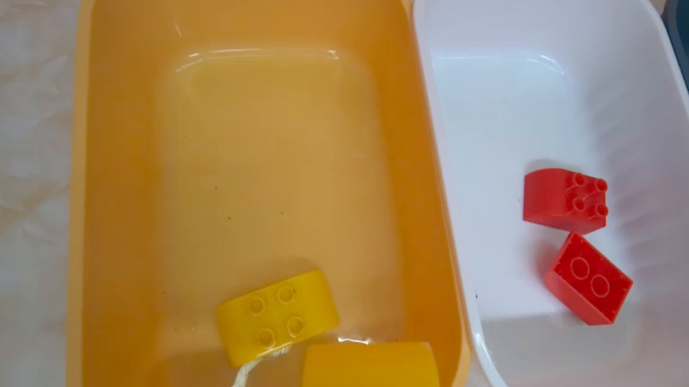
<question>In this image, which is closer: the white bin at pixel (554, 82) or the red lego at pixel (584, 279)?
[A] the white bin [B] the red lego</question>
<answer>[B]</answer>
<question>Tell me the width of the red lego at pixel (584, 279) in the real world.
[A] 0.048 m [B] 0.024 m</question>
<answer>[A]</answer>
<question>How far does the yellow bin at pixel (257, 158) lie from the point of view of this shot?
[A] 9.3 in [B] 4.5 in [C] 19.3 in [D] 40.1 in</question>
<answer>[A]</answer>
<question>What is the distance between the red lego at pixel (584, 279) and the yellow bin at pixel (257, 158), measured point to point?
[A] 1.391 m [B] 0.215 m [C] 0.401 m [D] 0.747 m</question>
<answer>[B]</answer>
